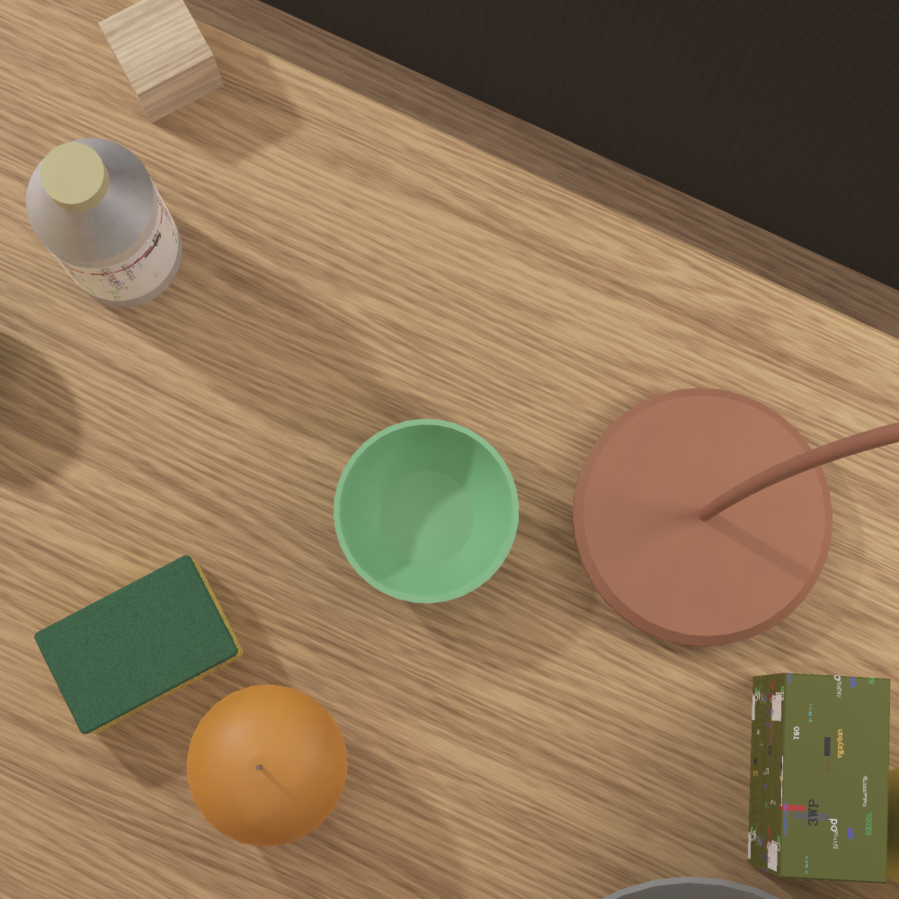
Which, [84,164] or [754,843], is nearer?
[84,164]

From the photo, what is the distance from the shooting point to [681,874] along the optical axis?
918 mm

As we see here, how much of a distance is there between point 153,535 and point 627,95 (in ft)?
2.957

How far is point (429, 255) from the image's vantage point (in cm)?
96.6

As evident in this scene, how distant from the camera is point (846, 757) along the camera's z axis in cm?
84.1

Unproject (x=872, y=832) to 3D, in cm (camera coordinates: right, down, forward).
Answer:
(20.2, 18.3, 83.6)

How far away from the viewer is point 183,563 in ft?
2.978

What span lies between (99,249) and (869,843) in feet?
1.538

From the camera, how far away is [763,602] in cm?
92.1

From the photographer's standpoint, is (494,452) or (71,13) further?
(71,13)

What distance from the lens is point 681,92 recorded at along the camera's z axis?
1.619 m

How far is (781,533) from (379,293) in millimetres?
252

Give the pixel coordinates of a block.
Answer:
(162, 55)

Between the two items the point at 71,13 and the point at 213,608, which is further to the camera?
the point at 71,13

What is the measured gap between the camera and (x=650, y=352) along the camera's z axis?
37.74 inches

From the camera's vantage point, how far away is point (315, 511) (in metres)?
0.944

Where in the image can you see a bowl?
[426, 511]

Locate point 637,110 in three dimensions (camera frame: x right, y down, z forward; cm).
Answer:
(18.3, -33.1, 171.0)

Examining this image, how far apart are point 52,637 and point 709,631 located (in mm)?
340
